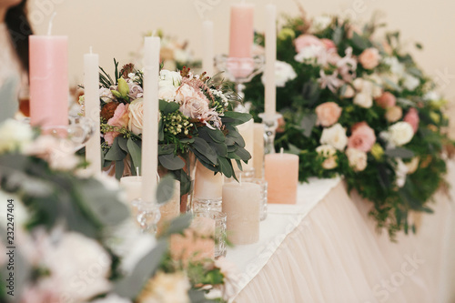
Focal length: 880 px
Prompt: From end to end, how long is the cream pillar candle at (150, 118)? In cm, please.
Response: Roughly 23.1 cm

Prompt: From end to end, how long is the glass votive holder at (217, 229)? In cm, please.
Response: Roughly 8.2 cm

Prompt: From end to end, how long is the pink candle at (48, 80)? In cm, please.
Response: Roughly 12.7 cm

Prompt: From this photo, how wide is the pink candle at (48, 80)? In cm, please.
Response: Roughly 5.2 cm

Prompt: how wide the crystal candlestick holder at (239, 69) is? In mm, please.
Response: Roughly 111 mm

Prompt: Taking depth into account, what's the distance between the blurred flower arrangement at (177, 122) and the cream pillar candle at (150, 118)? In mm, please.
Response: Roughly 274 mm

